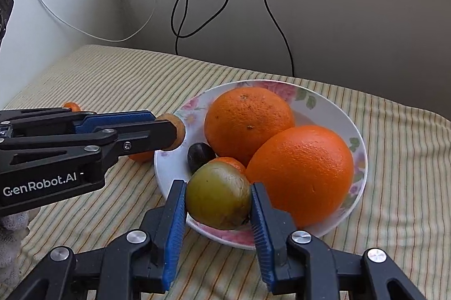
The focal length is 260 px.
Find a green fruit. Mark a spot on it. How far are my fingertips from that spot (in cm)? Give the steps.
Where the fingertips would meet: pixel (218, 195), depth ≈ 12.9 cm
Green fruit: pixel (218, 196), depth ≈ 10.3 cm
Forward = object depth − fingertip depth = 10.3 − 12.9 = -2.6 cm
Right of the fingertips ≈ 0.0 cm
Down from the fingertips ≈ -0.7 cm
Distance = √(forward² + right² + down²) = √((-2.6)² + 0.0² + (-0.7)²) = 2.7 cm
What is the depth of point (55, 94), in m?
0.36
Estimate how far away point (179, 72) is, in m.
0.36
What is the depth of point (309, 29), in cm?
40.4
